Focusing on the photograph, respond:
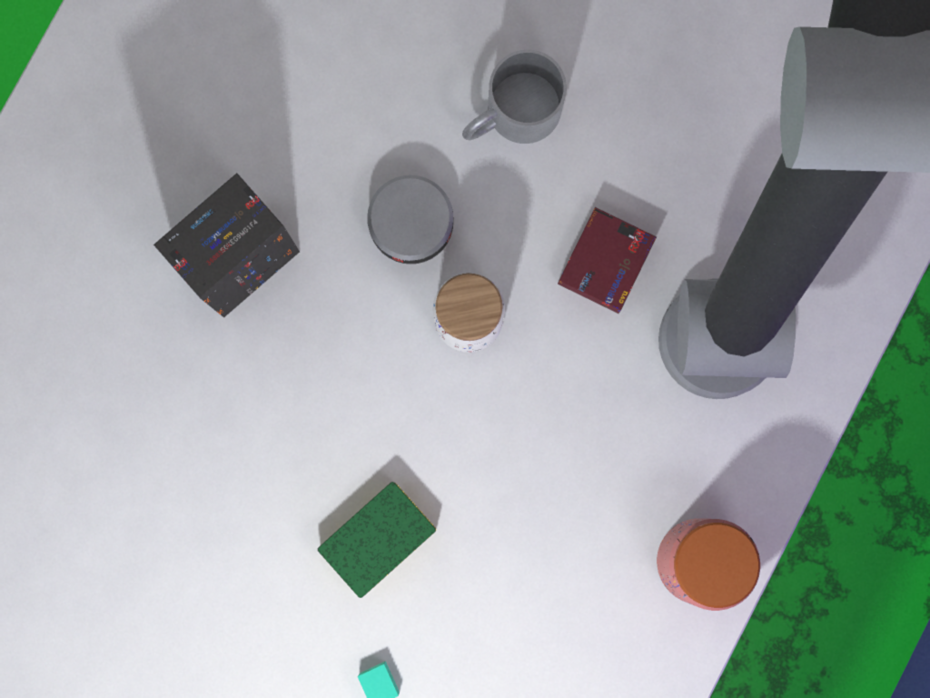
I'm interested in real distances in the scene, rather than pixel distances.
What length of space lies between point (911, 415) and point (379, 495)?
1084 mm

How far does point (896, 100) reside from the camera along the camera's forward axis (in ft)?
3.496

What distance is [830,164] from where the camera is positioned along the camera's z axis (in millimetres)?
1098

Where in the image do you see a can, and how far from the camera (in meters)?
(410, 219), 1.735 meters

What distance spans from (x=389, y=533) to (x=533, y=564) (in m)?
0.149

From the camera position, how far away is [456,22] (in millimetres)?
1789

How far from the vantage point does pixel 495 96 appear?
1.778m

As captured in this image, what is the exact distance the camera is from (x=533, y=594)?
68.35 inches

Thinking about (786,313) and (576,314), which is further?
(576,314)

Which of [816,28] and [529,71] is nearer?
[816,28]

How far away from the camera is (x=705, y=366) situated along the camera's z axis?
161.7 centimetres

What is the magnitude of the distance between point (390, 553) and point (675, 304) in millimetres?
369

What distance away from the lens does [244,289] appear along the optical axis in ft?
5.635

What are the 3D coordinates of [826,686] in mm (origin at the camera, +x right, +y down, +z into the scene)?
(509, 474, 2480)

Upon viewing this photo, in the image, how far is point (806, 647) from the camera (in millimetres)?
2485

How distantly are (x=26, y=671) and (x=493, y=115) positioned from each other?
2.324 ft

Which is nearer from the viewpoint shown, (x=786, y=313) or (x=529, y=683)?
(x=786, y=313)

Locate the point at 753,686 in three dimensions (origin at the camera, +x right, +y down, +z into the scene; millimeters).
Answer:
(405, 474, 2480)
